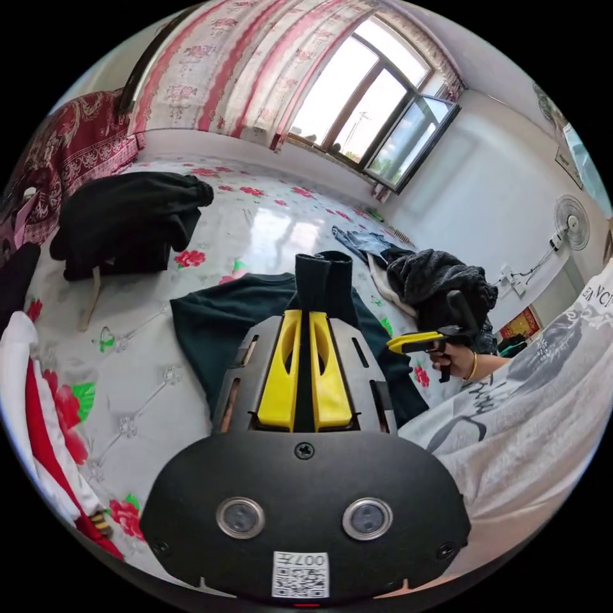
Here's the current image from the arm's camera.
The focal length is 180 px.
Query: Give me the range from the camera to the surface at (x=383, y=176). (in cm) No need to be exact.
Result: Somewhere near 192 cm.
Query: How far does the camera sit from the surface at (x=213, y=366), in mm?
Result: Looks like 278 mm.
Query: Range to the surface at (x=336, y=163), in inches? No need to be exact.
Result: It's 62 in away.
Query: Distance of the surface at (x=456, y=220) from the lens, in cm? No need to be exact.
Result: Around 154 cm.
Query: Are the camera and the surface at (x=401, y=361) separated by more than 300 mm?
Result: yes
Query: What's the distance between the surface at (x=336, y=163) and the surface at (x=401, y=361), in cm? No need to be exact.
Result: I'd say 211 cm.
